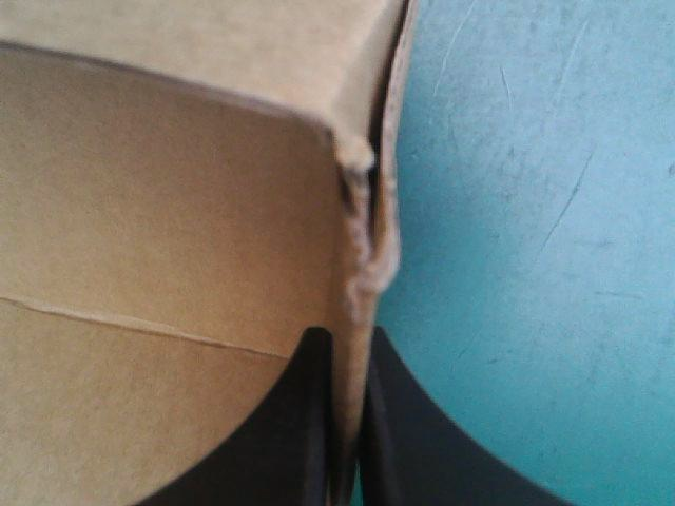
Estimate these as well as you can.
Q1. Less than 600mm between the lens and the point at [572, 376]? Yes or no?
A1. Yes

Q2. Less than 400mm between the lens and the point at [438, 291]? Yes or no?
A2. Yes

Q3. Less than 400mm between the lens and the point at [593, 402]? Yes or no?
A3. Yes

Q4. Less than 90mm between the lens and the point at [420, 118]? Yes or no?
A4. No

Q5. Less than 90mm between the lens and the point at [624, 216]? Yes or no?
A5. No

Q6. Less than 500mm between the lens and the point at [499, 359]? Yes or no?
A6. Yes

